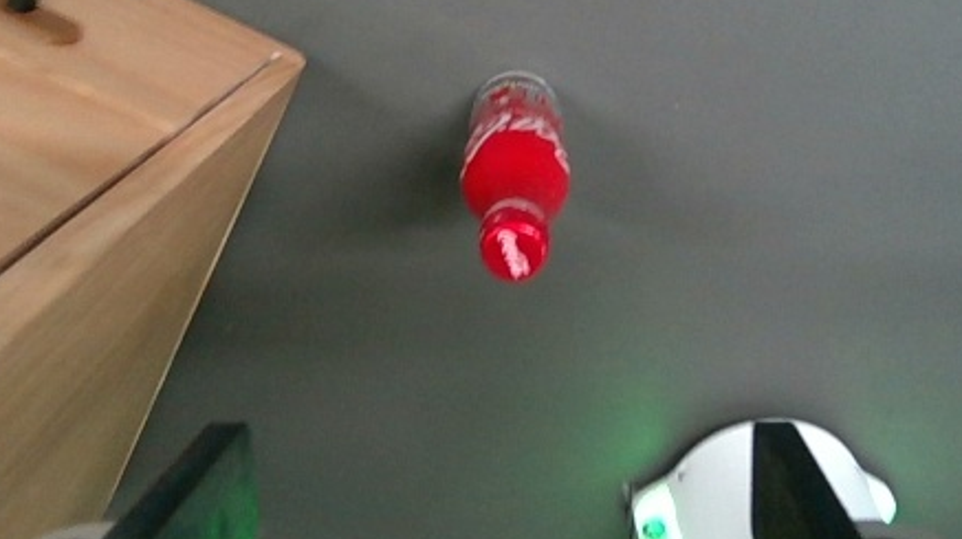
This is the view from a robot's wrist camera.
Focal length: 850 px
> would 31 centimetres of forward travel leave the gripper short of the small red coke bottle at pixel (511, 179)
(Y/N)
N
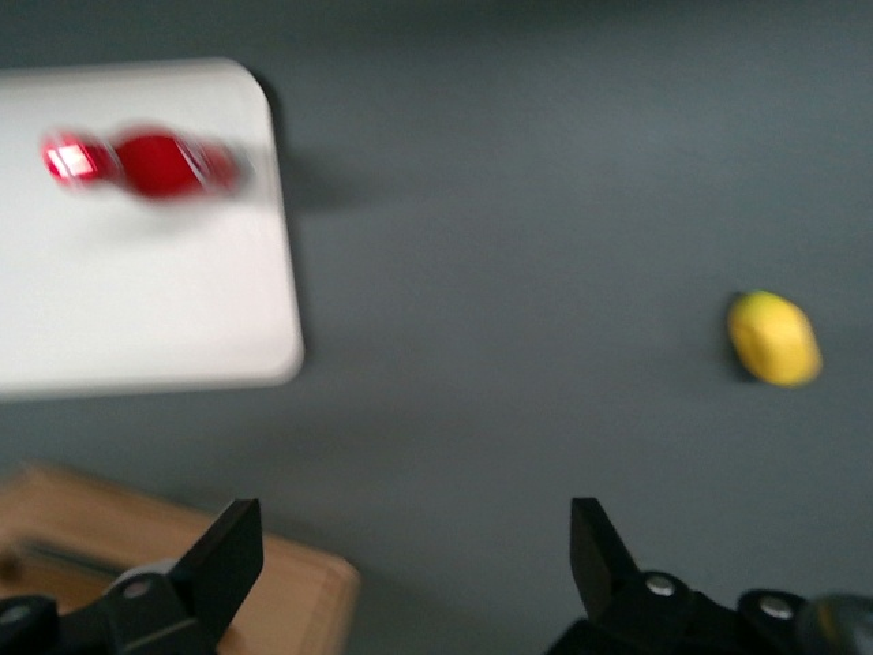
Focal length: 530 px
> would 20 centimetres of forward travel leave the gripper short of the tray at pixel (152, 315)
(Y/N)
Y
